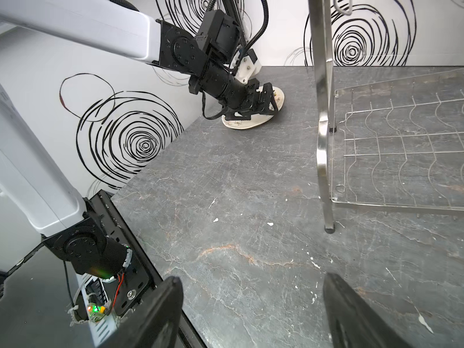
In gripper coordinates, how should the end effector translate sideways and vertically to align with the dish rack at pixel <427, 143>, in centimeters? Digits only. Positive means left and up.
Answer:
[-31.9, -2.4]
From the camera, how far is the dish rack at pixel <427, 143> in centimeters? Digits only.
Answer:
34.8
